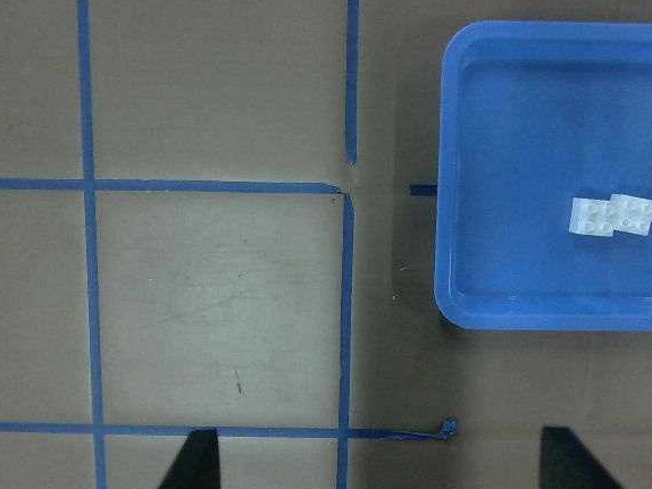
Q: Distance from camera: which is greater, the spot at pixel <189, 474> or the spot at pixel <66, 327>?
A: the spot at pixel <66, 327>
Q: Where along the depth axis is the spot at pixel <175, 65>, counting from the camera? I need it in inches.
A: 18.8 inches
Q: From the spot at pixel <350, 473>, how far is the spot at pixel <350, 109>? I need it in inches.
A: 14.1 inches
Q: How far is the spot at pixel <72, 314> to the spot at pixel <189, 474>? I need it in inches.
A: 17.6 inches
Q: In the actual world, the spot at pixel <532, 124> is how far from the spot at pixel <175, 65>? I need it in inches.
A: 12.9 inches
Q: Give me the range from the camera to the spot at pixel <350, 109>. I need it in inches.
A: 18.8 inches
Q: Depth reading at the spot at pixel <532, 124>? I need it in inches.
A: 18.6 inches
